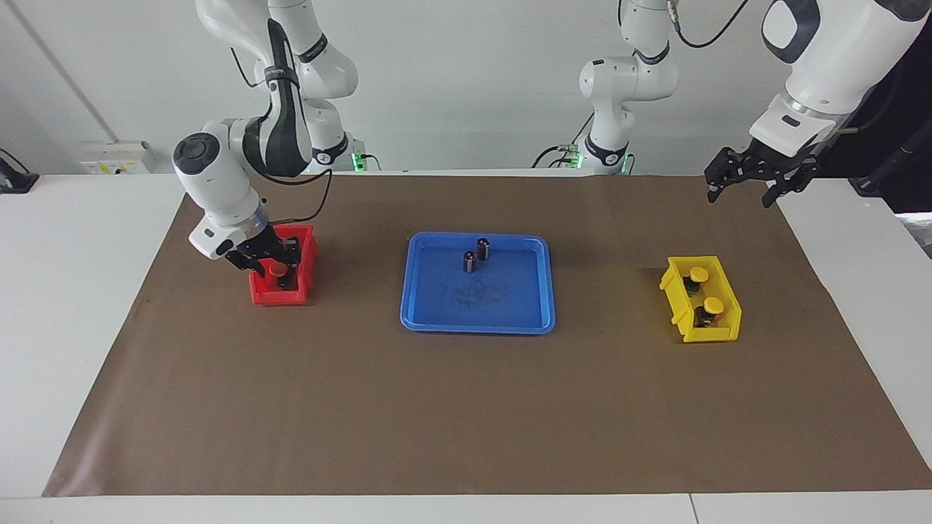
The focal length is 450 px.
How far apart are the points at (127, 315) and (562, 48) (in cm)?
154.3
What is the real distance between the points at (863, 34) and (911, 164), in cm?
103.1
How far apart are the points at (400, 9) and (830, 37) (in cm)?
129.5
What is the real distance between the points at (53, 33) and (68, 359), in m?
1.263
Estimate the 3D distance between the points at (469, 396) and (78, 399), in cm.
75.6
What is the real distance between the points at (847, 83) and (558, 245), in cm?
64.2
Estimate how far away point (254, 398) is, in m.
0.876
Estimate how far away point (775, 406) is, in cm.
88.2
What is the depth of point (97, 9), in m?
1.435
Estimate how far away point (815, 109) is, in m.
0.564
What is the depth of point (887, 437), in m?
0.859
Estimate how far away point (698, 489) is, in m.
0.791
